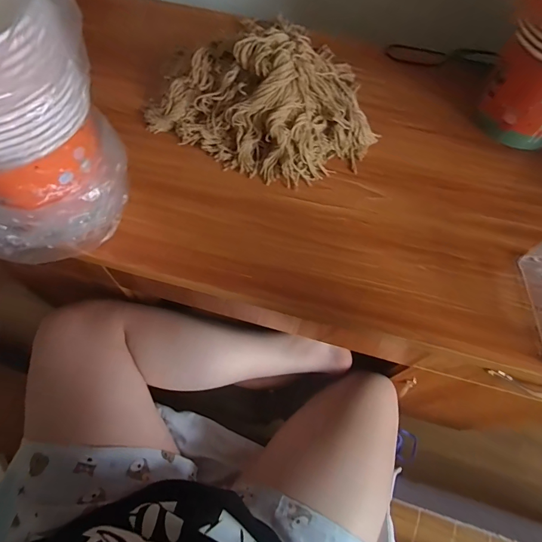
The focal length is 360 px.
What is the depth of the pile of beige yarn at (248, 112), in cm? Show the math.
Endpoints: (179, 60), (365, 154)
Actual span ≈ 30.9 cm
Span in pixels = √((365 − 179)² + (154 − 60)²) = 208 px
Distance = focal length × actual span ÷ span in pixels = 360 × 30.9 ÷ 208 = 53.5 cm
